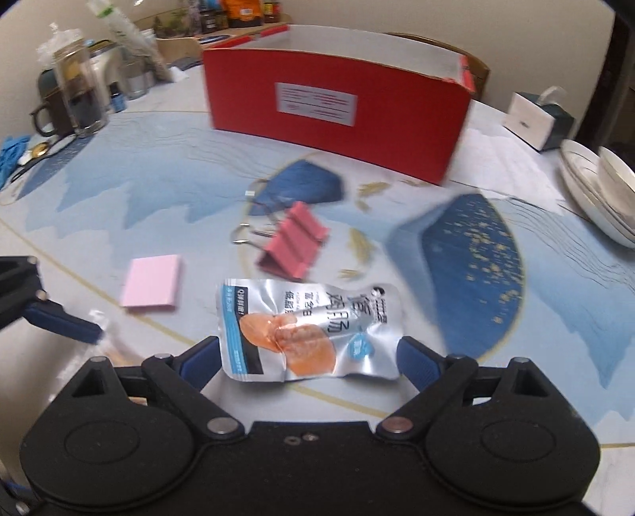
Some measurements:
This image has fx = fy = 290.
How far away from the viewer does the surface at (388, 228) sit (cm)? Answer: 23 centimeters
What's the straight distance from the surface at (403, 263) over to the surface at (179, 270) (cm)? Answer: 17 centimeters
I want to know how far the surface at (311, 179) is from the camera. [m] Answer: 0.27 meters
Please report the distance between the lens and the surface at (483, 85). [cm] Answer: 76 centimeters
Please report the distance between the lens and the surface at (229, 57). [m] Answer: 0.24 meters
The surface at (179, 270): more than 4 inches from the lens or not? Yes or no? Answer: yes
